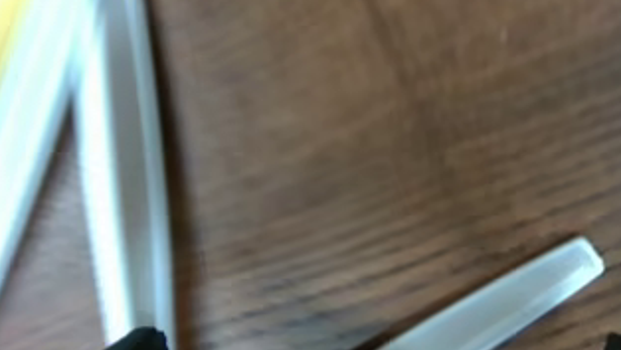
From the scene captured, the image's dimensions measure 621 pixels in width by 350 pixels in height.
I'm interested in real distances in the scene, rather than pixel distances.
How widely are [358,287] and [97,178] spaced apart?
0.156 ft

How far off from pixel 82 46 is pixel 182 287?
4.4 cm

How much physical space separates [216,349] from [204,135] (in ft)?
0.13

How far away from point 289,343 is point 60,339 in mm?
42

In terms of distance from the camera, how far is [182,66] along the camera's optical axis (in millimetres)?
104

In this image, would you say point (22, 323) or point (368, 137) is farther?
point (22, 323)

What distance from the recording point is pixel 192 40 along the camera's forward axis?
0.336ft

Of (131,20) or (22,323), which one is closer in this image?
(131,20)

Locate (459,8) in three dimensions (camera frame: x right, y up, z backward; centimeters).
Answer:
(2.3, 2.5, -9.4)

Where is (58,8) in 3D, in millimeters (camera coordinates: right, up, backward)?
(-39, 26, -104)

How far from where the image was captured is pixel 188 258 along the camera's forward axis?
114 mm

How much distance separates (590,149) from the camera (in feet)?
0.32

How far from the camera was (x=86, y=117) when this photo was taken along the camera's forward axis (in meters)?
0.11

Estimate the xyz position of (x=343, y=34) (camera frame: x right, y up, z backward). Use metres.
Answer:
(0.005, 0.022, -0.098)

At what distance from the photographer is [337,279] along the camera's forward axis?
0.365ft

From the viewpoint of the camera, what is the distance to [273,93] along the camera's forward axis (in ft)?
0.34

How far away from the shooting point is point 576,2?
91mm

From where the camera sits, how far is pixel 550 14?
0.09 meters
